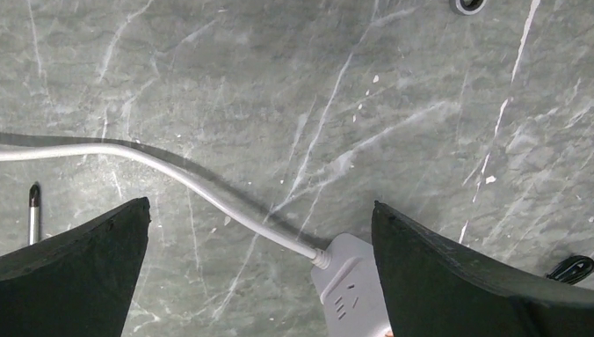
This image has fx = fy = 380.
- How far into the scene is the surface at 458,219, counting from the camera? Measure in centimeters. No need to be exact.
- 31 cm.
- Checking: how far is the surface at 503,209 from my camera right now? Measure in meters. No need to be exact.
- The surface at 503,209 sits about 0.32 m away.
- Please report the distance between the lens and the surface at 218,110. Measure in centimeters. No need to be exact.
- Around 25 cm.
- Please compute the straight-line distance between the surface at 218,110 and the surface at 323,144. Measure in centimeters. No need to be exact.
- The distance is about 8 cm.
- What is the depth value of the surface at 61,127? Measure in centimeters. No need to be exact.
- Depth: 23 cm.
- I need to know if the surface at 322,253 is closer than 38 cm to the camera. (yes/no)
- Yes
